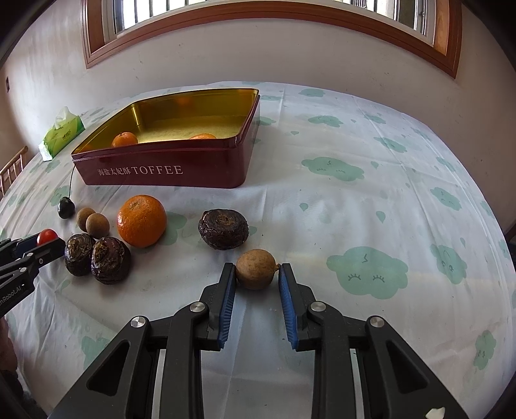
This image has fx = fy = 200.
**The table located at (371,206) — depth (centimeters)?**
17 cm.

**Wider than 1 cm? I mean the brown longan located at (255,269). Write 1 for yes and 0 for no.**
1

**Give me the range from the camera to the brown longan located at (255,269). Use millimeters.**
109 mm.

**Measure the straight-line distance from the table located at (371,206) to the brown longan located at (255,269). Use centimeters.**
13 cm.

